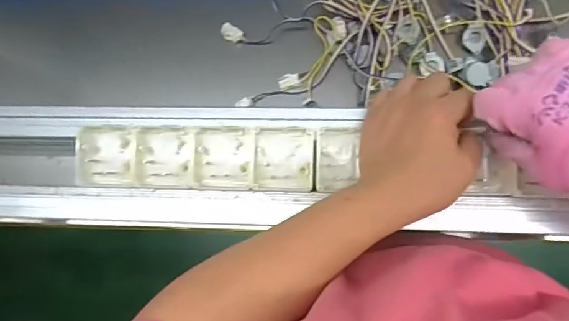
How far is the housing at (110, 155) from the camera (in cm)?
36.4
